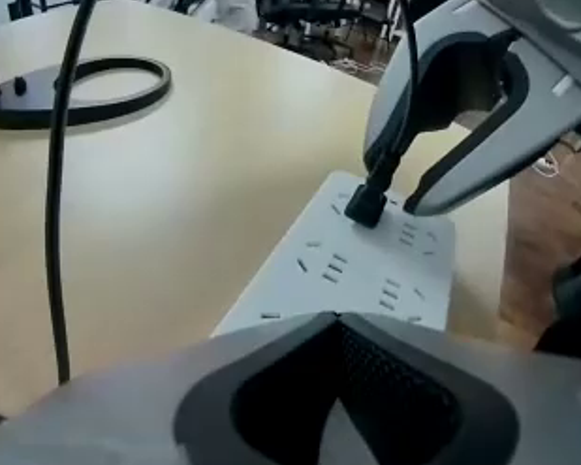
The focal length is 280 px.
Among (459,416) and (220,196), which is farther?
(220,196)

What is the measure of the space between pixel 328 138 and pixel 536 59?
0.19 meters

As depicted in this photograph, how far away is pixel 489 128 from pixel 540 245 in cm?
177.9

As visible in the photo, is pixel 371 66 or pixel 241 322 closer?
pixel 241 322

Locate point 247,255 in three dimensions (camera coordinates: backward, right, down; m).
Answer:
(-0.163, -0.024, 0.013)

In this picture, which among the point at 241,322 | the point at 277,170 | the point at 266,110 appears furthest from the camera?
the point at 266,110

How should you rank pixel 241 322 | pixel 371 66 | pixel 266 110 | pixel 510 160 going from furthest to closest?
pixel 371 66 → pixel 266 110 → pixel 241 322 → pixel 510 160

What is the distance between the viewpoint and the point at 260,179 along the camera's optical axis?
20.2 cm

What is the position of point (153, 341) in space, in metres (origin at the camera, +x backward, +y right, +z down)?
(-0.126, -0.062, 0.051)

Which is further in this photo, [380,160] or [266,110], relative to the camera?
[266,110]

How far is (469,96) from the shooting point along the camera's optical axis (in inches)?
5.28

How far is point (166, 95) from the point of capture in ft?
0.83

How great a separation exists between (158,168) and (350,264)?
147 mm

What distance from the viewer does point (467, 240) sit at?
0.20 metres

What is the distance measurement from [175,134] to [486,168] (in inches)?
8.65

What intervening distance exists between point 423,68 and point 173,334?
17.8 cm

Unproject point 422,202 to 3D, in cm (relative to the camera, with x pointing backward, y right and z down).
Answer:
(-12.2, 6.0, -1.2)

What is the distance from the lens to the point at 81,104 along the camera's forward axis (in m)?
0.20

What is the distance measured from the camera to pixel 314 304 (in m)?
0.12

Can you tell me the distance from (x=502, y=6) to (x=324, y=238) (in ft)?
0.49

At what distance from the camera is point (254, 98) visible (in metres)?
0.28

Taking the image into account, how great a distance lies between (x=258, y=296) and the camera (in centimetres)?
12.1

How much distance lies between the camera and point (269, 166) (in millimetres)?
213
